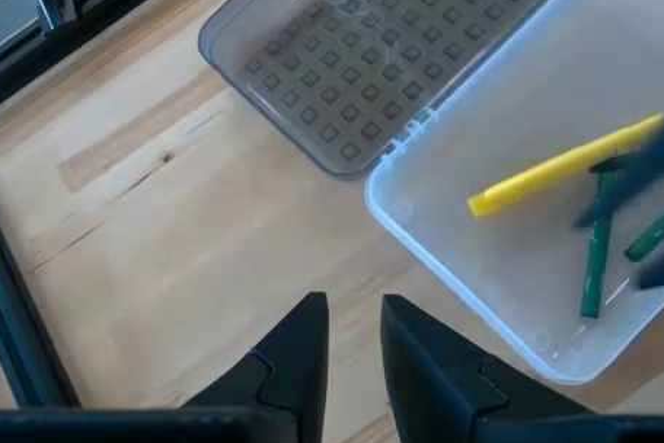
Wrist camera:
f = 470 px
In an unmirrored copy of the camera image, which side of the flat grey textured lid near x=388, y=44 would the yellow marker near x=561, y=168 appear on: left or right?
Right
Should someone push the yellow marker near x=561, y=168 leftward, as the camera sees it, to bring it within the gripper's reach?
Yes
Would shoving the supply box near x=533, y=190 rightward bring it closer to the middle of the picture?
No
